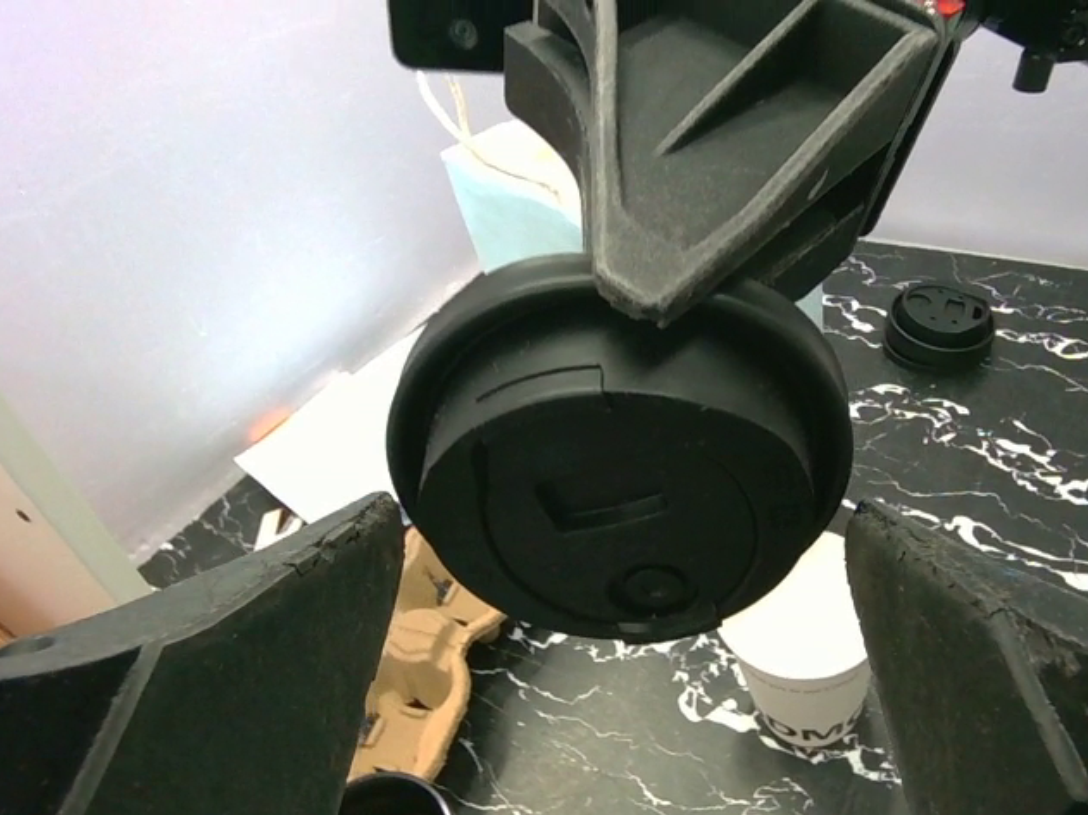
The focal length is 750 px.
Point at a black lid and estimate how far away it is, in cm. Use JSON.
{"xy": [940, 319], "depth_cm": 61.3}
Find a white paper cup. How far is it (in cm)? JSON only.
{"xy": [792, 638], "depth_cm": 35.9}
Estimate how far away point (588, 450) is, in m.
0.118
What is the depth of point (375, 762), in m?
0.465
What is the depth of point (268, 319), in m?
0.714
